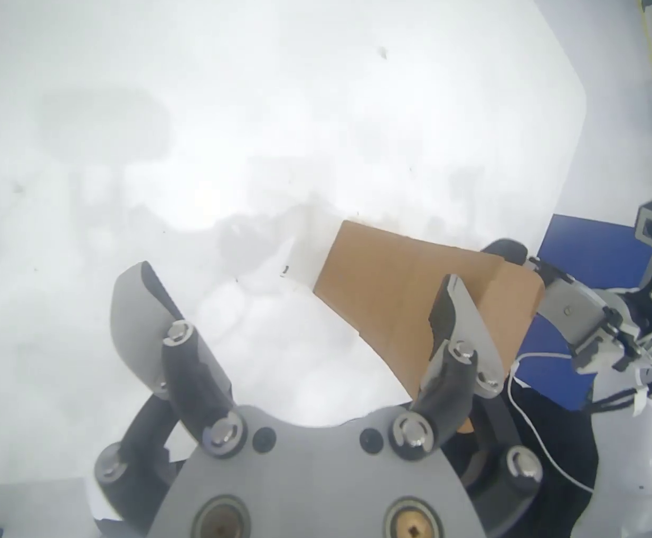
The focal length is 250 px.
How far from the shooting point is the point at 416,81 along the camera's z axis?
23.5 centimetres

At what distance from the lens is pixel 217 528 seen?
0.045 meters

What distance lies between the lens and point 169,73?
14.8cm

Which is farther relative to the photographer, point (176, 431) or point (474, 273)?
point (176, 431)

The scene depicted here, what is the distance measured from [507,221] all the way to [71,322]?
0.535m

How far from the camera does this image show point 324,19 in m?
0.180

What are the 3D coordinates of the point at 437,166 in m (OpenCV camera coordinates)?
(0.127, -0.116, 0.284)

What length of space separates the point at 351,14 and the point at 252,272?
224mm

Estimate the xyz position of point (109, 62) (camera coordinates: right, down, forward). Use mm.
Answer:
(-128, -123, 132)

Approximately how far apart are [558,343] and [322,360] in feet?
1.861

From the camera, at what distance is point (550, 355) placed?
0.545 m

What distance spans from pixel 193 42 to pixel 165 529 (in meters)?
0.229

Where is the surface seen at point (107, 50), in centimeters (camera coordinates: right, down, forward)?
(-12.8, -12.8, 13.0)

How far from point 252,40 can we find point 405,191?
19.1cm

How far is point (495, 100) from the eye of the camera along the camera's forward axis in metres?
0.296

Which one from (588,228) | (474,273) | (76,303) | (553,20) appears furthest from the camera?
(588,228)

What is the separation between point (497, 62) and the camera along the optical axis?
0.279 meters

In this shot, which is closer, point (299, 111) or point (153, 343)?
point (153, 343)

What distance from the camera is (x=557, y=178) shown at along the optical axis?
43.8 cm

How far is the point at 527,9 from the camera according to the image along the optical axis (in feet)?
0.906

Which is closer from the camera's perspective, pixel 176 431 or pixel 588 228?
pixel 176 431

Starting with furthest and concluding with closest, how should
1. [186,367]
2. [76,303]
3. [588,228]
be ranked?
[588,228]
[76,303]
[186,367]

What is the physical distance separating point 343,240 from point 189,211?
0.131 metres
